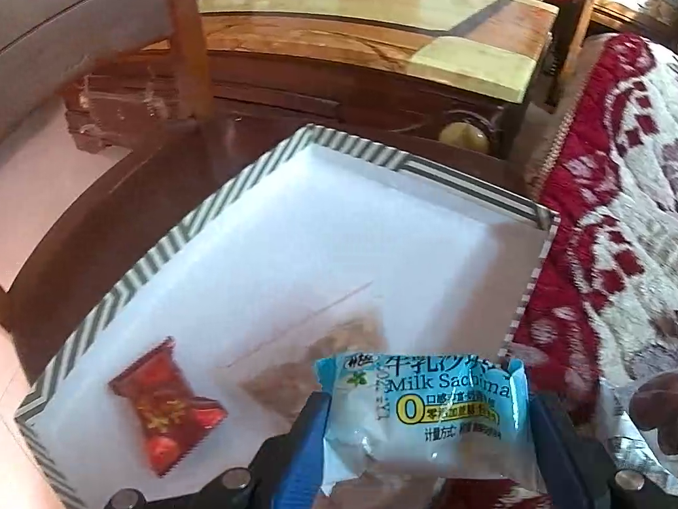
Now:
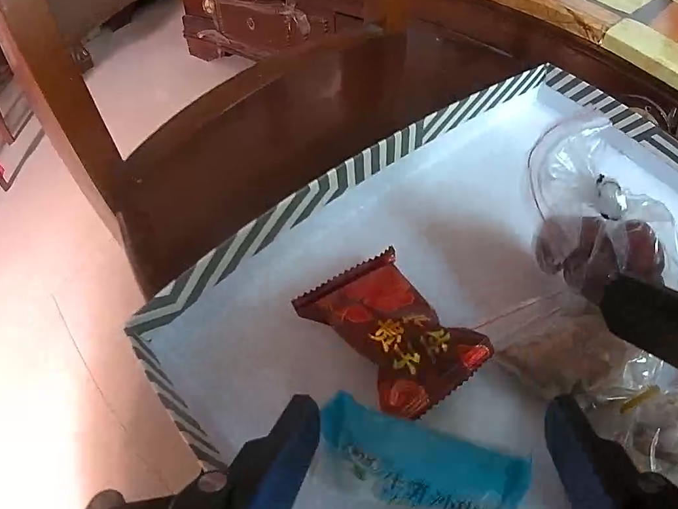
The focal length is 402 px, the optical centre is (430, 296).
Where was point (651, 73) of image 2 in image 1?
[458, 86]
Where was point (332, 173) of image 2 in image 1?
[119, 284]
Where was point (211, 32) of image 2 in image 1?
[91, 126]
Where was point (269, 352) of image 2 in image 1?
[103, 421]
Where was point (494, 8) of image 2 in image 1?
[311, 62]
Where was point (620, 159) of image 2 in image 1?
[388, 192]
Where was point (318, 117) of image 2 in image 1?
[134, 225]
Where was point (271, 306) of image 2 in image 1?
[102, 389]
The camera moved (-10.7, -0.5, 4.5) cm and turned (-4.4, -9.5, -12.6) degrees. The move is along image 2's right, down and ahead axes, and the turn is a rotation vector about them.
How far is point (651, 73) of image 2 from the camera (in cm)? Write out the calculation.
In image 1: (458, 86)
Lens distortion: too large to triangulate
Depth: about 41.1 cm
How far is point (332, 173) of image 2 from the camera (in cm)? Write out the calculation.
In image 1: (119, 284)
Lens distortion: too large to triangulate
Depth: about 17.8 cm
